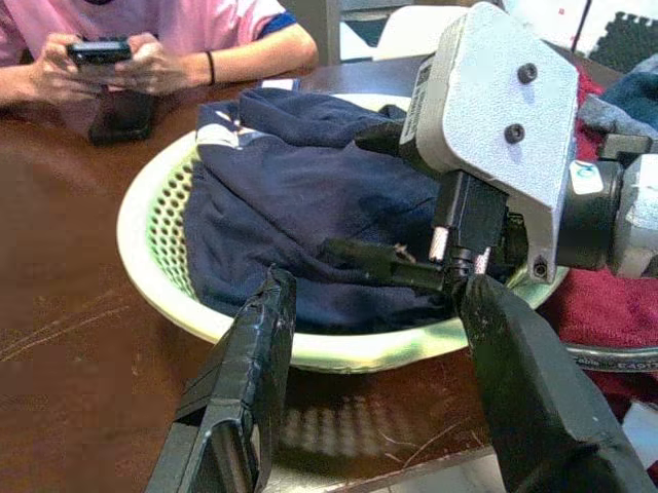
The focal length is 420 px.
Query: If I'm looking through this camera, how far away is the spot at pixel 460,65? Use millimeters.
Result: approx. 128mm
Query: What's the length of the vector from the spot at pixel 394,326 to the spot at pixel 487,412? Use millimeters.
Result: approx. 153mm
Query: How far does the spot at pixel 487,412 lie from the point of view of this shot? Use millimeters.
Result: approx. 87mm
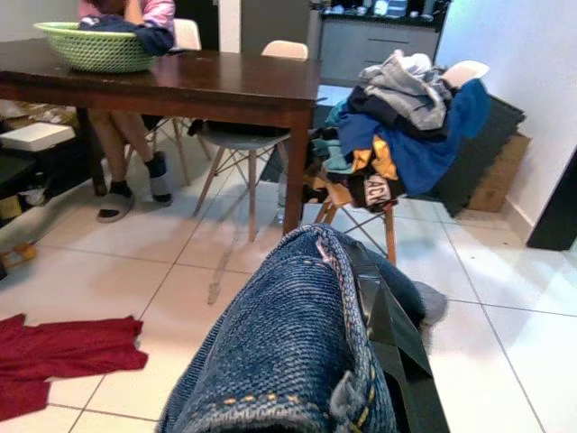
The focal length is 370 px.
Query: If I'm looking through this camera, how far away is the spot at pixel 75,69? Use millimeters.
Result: approx. 889mm
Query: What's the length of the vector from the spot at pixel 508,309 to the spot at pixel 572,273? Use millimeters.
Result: approx. 406mm
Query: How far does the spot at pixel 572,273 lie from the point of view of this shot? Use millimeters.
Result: approx. 1373mm
